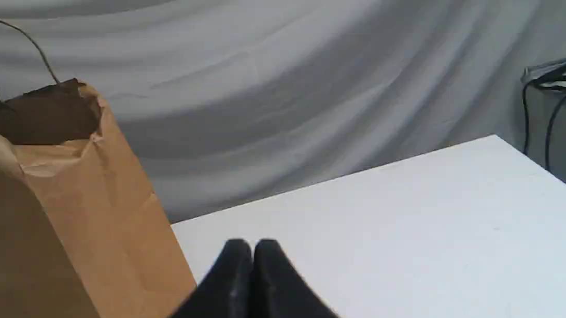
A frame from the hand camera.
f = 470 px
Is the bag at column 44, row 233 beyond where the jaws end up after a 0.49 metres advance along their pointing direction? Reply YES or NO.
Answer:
NO
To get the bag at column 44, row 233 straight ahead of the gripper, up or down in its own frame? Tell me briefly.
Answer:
Go down.
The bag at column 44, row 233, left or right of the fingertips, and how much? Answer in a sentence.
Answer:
The left-right offset of the bag at column 44, row 233 with respect to the end effector is 0.146 metres to the left.
